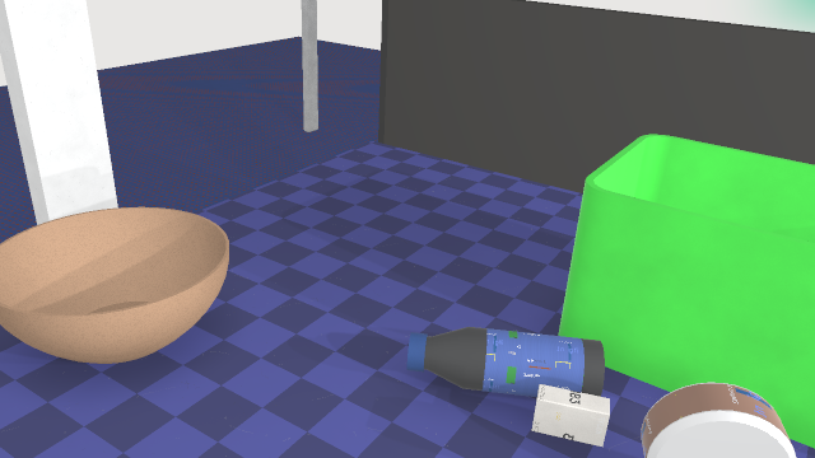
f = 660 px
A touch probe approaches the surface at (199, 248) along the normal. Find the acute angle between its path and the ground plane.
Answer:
24°
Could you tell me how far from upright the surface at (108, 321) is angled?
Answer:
5°
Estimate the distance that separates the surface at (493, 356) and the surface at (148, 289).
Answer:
334 millimetres
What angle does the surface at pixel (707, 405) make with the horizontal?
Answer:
20°
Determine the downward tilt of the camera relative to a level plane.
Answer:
25°
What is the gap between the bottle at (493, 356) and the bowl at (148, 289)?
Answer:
160 millimetres
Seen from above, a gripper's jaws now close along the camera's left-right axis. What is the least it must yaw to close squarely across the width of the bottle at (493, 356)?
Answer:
84°
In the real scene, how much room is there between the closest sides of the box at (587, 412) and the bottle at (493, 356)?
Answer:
6 millimetres
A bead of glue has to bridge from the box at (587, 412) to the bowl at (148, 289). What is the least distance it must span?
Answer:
263 millimetres
